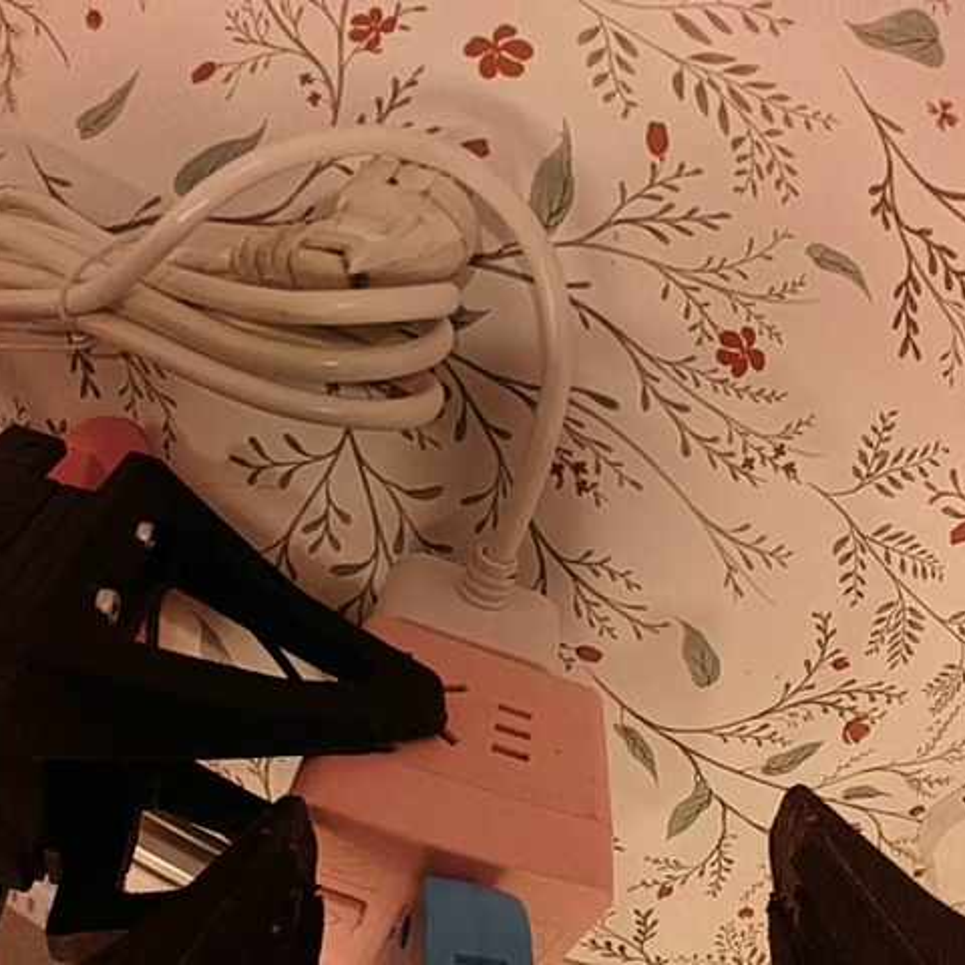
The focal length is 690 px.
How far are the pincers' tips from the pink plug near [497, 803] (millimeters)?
Approximately 22 mm.
